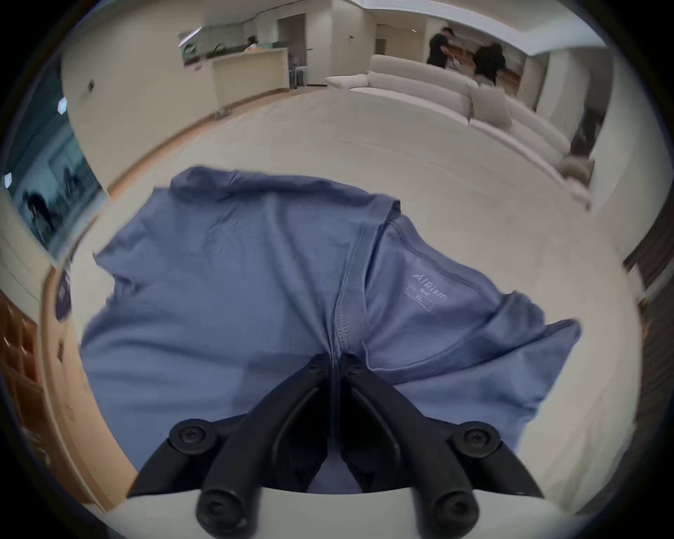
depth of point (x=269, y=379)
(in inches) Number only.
5.2
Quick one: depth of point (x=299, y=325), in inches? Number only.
6.0
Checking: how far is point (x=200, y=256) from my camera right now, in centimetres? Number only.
18.3
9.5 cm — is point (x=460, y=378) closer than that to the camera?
No
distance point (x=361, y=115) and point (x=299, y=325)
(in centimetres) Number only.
48.3
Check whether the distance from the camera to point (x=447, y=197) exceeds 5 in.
Yes
